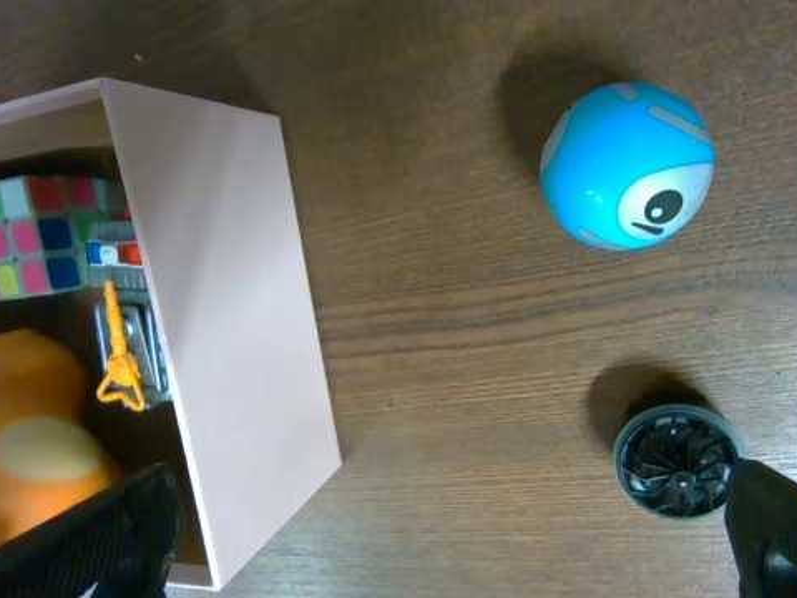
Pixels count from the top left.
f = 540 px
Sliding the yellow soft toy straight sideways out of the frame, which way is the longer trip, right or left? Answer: Right.
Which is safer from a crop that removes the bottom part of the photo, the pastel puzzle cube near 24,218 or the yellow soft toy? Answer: The pastel puzzle cube.
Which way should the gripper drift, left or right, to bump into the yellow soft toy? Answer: Left.
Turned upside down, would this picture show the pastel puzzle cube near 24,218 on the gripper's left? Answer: No.
